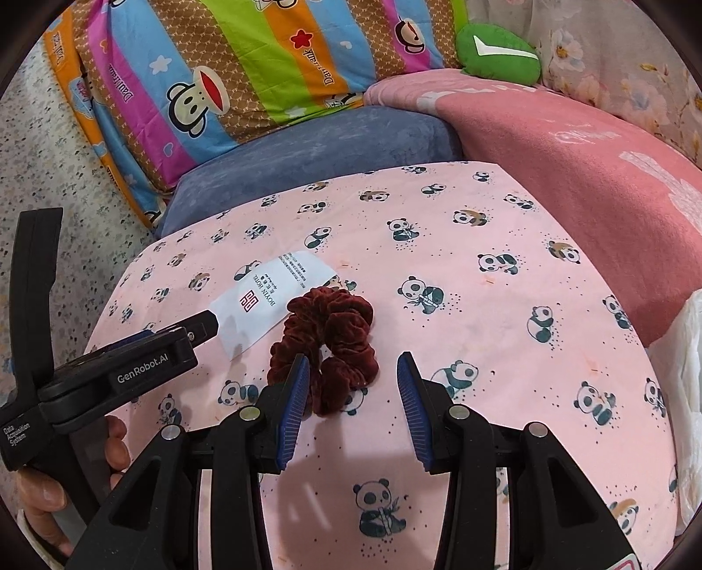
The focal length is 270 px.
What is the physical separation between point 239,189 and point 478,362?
50.2 centimetres

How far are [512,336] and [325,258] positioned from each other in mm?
172

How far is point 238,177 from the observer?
19.11 inches

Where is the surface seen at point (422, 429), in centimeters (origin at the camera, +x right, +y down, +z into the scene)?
(2.2, 4.3, 7.7)

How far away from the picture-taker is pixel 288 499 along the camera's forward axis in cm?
12.3

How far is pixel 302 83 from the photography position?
640 millimetres

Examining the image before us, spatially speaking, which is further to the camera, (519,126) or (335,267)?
(519,126)

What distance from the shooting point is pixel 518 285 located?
18.5 cm

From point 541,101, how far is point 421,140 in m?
0.38

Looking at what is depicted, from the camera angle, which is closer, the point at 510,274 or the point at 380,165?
the point at 510,274

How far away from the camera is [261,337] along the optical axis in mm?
206

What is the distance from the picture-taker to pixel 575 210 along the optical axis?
300 millimetres

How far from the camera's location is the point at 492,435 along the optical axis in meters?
0.07

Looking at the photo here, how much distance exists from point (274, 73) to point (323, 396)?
0.86m

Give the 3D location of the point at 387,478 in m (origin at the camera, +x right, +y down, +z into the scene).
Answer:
(0.019, 0.100, 0.123)

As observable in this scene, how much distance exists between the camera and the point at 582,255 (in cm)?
18.7

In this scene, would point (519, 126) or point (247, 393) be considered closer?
point (247, 393)
